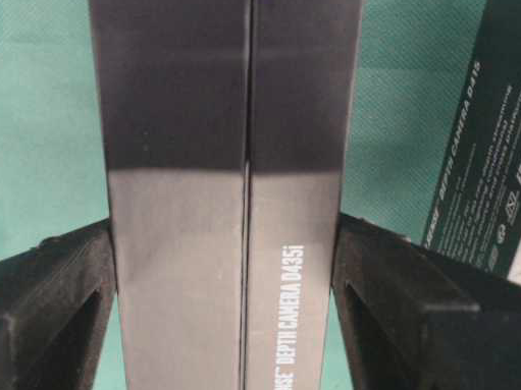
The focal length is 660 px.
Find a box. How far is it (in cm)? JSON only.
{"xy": [171, 13], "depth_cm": 11.8}
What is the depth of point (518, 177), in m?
0.162
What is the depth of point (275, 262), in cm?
14.4
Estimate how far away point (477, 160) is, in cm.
19.8
